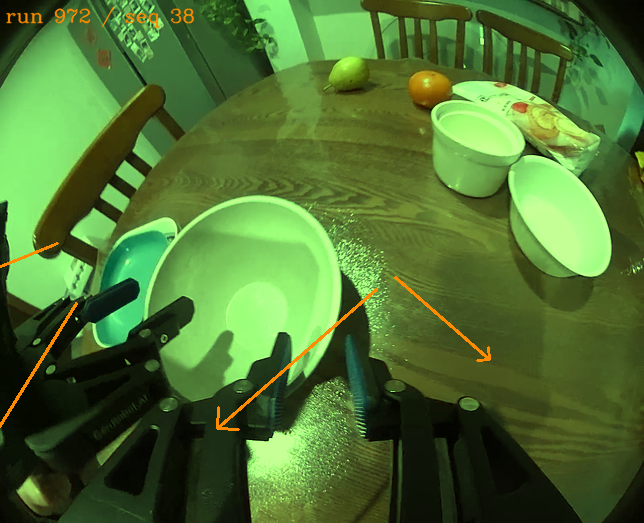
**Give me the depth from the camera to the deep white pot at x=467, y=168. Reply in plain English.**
Somewhere near 15.9 cm.

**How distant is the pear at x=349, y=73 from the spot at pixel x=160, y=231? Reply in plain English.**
Approximately 32.8 cm.

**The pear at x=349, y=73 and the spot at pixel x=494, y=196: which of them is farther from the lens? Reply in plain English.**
The pear at x=349, y=73 is deeper.

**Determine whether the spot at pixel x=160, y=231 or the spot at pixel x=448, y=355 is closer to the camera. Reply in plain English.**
Closer: the spot at pixel x=448, y=355

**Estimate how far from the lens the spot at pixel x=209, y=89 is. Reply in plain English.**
The camera is 79.4 cm from the spot at pixel x=209, y=89.

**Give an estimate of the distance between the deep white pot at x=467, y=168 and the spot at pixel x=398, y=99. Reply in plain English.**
20.5 cm or so.

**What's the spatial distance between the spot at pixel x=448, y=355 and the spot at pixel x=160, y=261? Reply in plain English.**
Roughly 21.9 cm.

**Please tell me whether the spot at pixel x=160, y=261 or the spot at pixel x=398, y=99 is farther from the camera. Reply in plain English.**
The spot at pixel x=398, y=99, by depth.

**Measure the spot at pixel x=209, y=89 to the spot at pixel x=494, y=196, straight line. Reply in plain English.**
Close to 117.0 cm.

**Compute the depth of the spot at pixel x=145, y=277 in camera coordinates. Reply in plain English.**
Roughly 22.4 cm from the viewpoint.

